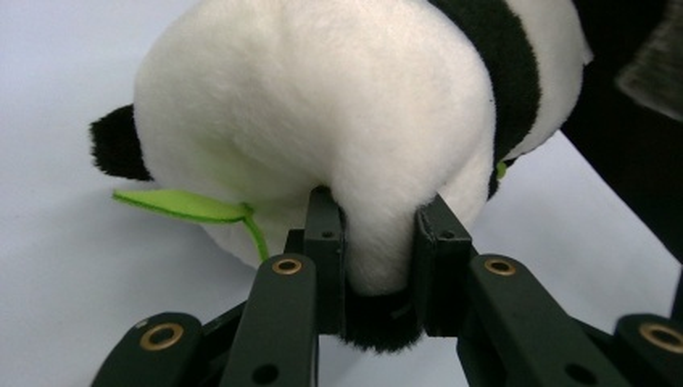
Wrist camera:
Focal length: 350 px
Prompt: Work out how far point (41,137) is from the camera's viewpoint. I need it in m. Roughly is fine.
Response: 0.16 meters.

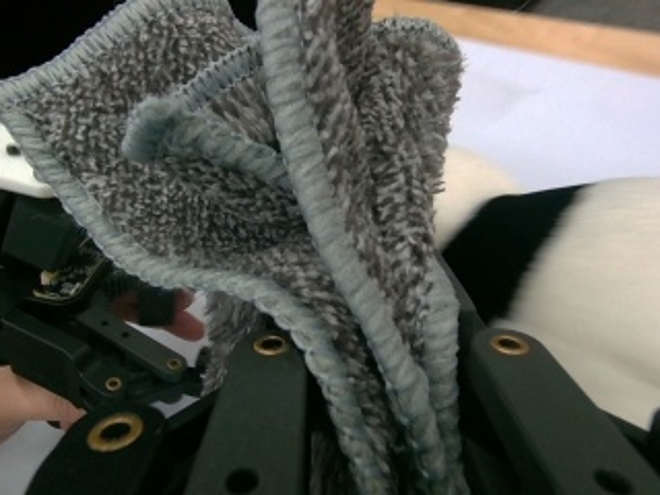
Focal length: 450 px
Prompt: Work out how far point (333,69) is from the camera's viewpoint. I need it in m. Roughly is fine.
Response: 0.07 meters.

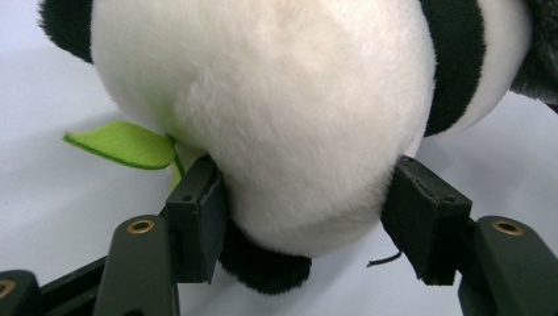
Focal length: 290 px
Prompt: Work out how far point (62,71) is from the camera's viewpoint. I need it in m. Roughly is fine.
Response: 0.15 meters.

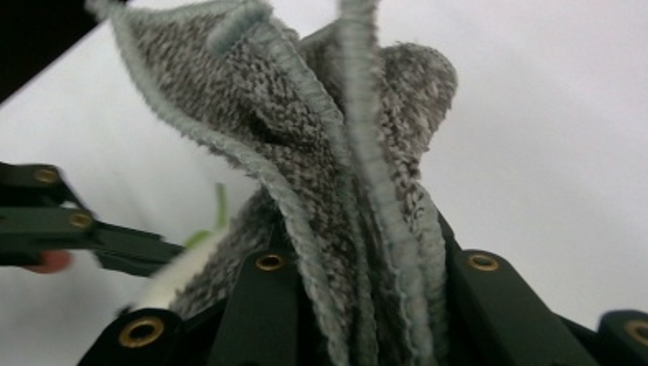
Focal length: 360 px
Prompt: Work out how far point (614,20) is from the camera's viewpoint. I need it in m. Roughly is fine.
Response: 0.19 meters.

